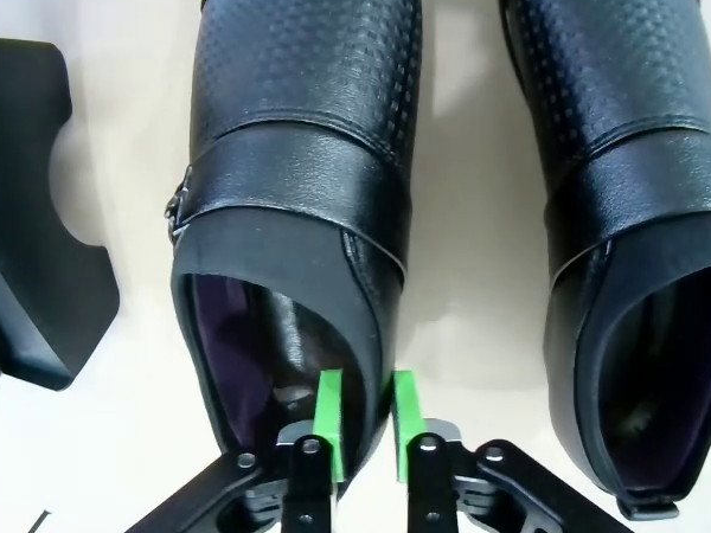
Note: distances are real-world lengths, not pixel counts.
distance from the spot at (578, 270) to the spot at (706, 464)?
About 275 mm apart.
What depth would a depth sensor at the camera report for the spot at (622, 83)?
It's roughly 94 mm from the lens.
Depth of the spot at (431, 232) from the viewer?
Around 189 mm.
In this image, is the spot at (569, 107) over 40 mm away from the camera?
yes
